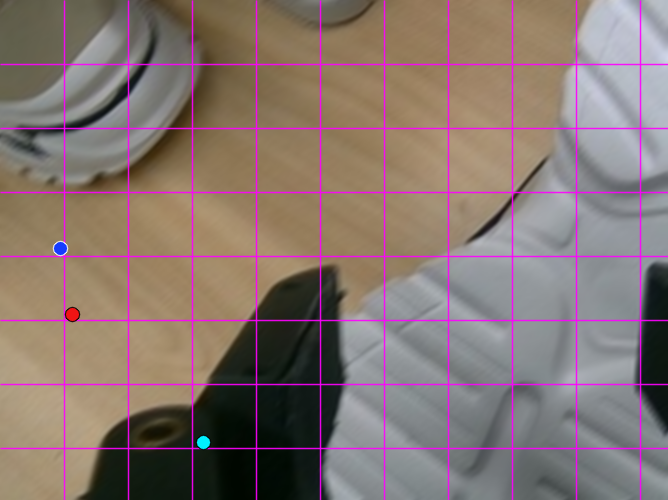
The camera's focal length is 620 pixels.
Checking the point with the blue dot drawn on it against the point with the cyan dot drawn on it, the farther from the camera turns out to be the point with the blue dot drawn on it.
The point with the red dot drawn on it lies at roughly 24 cm from the camera.
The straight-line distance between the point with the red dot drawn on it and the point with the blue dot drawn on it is 3 cm.
